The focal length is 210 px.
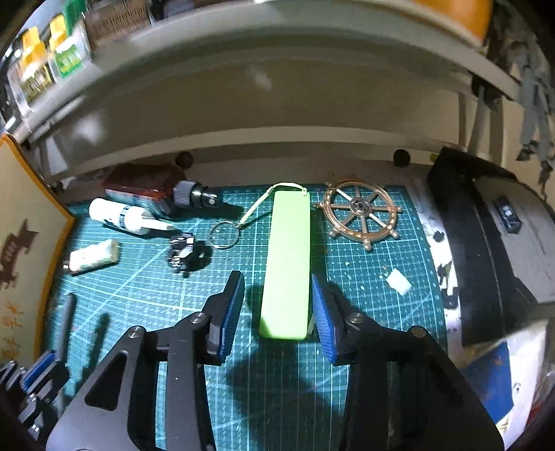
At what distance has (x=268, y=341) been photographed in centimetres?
11.6

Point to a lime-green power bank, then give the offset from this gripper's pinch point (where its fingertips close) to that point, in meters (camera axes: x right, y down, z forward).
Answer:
[288,250], offset (0.006, -0.021, -0.009)

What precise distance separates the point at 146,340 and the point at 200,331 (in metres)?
0.024

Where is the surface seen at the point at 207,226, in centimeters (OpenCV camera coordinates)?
(-5.4, 0.3, 16.3)

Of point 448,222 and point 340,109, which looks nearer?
point 448,222

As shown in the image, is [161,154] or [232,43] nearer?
[232,43]

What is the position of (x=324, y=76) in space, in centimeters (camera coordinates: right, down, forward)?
(4.4, -13.3, 15.7)

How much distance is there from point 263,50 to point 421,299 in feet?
0.767

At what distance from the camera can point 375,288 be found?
5.04 inches

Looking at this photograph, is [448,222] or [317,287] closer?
[317,287]

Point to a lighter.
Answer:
(92, 258)

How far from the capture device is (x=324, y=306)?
8.6 cm

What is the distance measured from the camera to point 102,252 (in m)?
0.144

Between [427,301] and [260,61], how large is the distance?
0.768 ft

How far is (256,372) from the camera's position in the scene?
10.4 cm

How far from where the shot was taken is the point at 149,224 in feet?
0.487

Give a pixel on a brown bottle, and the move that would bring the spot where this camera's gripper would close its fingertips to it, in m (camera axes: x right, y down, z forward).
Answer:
[142,184], offset (-0.113, -0.069, 0.024)

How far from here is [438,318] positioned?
0.109 metres

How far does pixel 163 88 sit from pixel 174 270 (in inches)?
6.78

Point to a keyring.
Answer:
(224, 234)

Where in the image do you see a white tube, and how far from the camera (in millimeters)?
[121, 217], 149 millimeters

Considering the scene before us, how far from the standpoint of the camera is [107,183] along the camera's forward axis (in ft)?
0.528
